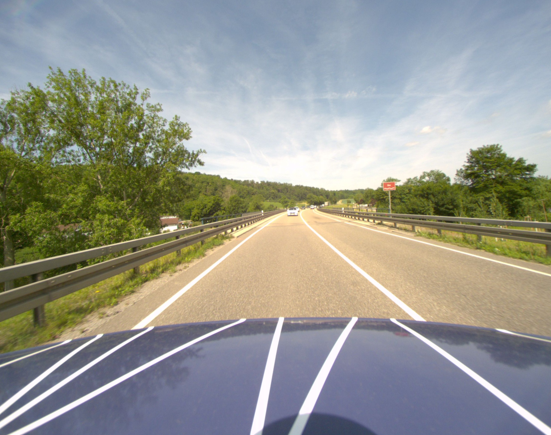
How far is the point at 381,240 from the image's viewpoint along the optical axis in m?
9.90

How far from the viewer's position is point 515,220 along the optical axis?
40.4 meters

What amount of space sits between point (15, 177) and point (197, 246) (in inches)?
1237

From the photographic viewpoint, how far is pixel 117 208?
23065 millimetres

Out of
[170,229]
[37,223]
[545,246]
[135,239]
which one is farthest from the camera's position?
[170,229]

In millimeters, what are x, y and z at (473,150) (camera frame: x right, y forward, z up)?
(43943, 46155, 14715)

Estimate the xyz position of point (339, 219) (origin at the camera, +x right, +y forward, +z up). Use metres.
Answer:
(7.67, 25.87, -0.21)

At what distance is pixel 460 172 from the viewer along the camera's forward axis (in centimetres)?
4930

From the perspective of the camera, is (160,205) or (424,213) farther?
(424,213)

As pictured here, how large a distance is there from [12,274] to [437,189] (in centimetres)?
6275

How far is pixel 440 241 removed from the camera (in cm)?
898

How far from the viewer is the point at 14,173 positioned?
2457 cm

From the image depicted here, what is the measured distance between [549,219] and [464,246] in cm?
4927

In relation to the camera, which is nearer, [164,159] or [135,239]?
[135,239]

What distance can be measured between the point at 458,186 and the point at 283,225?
40407mm

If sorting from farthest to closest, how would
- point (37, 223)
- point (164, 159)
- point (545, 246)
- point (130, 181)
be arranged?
point (164, 159)
point (130, 181)
point (37, 223)
point (545, 246)

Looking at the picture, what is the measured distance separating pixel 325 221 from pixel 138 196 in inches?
873

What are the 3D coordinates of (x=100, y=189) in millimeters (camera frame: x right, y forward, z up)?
(-19346, 24609, 3088)

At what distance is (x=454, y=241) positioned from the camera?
341 inches

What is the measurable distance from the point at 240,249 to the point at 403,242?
687cm

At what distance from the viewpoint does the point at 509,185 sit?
41727 millimetres

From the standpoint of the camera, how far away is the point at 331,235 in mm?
11943

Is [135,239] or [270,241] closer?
[270,241]
